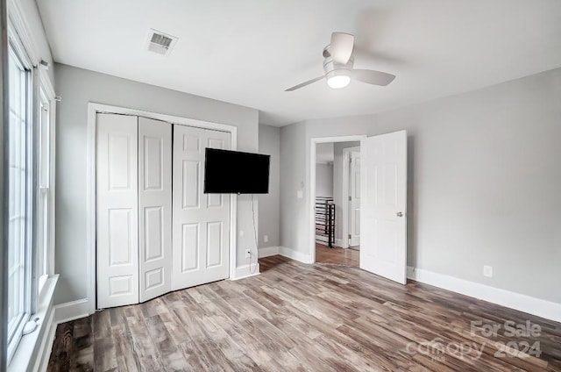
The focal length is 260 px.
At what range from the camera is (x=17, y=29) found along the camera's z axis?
4.58 ft

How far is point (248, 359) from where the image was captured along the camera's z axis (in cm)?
203

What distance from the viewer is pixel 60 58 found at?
243cm

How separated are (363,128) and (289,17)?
2814mm

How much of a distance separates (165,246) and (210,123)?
5.56 ft

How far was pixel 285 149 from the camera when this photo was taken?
16.6 feet

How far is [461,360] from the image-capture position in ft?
6.65

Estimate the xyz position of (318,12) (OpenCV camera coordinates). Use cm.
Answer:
(26, -118, 175)

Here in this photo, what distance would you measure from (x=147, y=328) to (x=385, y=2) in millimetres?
3285

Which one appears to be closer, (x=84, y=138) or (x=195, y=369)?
(x=195, y=369)

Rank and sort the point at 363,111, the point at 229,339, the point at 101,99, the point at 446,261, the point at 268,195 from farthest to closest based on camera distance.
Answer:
the point at 268,195 → the point at 363,111 → the point at 446,261 → the point at 101,99 → the point at 229,339

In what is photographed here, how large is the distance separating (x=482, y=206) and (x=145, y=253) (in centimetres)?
407

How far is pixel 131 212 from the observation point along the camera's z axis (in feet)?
9.34

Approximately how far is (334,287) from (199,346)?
6.29 ft

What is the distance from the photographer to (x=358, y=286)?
11.6ft

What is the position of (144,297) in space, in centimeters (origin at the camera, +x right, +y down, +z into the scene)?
(-156, 128, 294)

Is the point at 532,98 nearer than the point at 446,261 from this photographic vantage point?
Yes

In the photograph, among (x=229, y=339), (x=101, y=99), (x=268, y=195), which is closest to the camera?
(x=229, y=339)

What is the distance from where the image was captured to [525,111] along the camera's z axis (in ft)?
9.32

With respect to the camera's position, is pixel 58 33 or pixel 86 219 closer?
pixel 58 33

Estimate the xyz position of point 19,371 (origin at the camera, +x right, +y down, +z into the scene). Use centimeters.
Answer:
(-133, 95, 132)

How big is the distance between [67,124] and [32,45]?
1116 millimetres

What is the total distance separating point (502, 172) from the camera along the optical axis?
300cm
